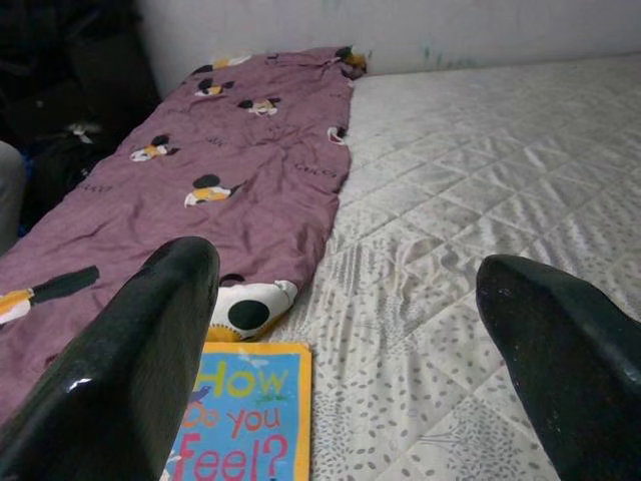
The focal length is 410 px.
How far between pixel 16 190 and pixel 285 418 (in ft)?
3.60

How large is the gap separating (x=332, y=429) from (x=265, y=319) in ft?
0.52

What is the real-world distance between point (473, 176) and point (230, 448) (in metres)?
0.62

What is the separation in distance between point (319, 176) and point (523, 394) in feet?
2.45

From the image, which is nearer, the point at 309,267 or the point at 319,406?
the point at 319,406

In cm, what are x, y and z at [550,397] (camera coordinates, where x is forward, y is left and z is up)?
(7.3, -4.1, -2.8)

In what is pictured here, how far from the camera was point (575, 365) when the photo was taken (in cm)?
6.6

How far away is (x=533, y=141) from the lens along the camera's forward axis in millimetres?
860

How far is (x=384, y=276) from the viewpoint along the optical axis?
584mm

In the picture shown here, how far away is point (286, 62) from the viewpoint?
134.0cm

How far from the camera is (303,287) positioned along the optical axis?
576 millimetres

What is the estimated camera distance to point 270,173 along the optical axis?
2.729ft

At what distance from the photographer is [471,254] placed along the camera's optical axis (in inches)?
23.55

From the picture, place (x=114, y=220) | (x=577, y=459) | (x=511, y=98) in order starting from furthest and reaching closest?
(x=511, y=98) → (x=114, y=220) → (x=577, y=459)

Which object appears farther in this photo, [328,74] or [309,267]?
[328,74]

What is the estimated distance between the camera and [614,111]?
0.94 meters

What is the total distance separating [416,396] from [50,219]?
2.573 ft

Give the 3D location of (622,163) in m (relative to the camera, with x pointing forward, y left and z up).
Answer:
(0.754, -0.557, 0.143)

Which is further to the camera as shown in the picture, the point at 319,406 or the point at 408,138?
the point at 408,138

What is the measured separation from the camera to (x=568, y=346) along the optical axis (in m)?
0.07

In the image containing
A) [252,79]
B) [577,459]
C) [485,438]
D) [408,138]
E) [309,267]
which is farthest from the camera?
[252,79]

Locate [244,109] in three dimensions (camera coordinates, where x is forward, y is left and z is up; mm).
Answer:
(1141, 217, 367)

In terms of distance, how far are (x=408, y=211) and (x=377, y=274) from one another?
16.7cm
